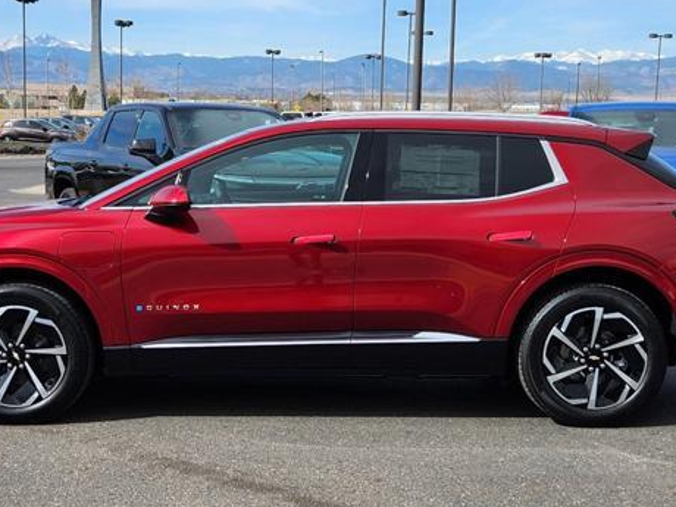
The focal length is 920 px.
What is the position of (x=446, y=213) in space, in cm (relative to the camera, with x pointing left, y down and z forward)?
(-58, -21, 496)

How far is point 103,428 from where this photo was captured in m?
4.99

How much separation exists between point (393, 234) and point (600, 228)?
3.65 feet

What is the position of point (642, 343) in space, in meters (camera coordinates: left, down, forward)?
(-1.63, 0.48, 5.02)

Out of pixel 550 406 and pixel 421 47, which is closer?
pixel 550 406

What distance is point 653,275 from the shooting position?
501cm

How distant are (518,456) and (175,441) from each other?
68.8 inches

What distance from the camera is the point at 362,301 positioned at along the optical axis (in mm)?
4913

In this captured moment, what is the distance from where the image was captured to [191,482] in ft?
14.0

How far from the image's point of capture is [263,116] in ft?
34.4

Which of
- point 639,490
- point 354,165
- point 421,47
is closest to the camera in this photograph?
point 639,490

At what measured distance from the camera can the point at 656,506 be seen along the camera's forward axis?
410 centimetres

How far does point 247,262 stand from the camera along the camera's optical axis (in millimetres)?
4870

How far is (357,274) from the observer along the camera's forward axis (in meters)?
4.89

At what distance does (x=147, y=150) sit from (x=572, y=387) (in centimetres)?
524

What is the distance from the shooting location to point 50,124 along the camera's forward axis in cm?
5593

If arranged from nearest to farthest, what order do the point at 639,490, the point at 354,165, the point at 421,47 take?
the point at 639,490
the point at 354,165
the point at 421,47

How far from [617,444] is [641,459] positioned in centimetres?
22

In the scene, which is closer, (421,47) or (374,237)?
(374,237)

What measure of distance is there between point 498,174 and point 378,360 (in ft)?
3.98

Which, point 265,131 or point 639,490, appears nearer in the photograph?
point 639,490

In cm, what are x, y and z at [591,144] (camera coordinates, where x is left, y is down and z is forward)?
(-140, -60, 515)

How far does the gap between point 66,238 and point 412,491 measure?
7.26ft
